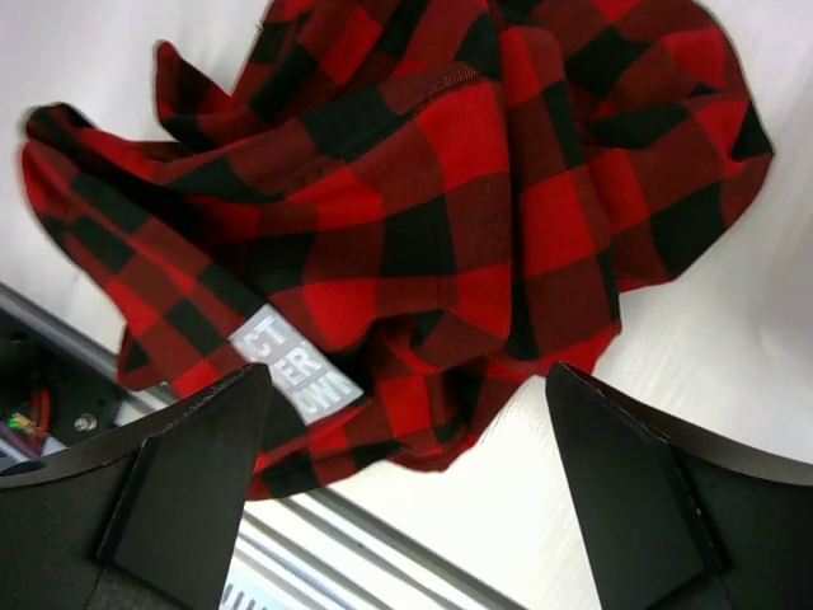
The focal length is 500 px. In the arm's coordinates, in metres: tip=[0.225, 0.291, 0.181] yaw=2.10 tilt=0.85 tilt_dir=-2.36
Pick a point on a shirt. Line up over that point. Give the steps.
Shirt: pixel (441, 181)
Spot straight below the gripper: (464, 339)
Gap right in the image ≈ -0.010 m
Gap up in the image ≈ 0.076 m
Image right, in the arm's axes = (cos(yaw), sin(yaw)) = (cos(2.10), sin(2.10)) = (-0.505, 0.863)
Image up, in the arm's axes = (-sin(yaw), cos(yaw)) = (-0.863, -0.505)
Move = gap right × image right + gap up × image up = -0.010 × (-0.505, 0.863) + 0.076 × (-0.863, -0.505) = (-0.061, -0.047) m
New position = tip + move = (0.225, 0.291) + (-0.061, -0.047) = (0.164, 0.244) m
Length of the move = √((-0.061)² + (-0.047)²) = 0.077 m
Lined up before moving (within 0.02 m)? 0.077 ≥ 0.02, so no
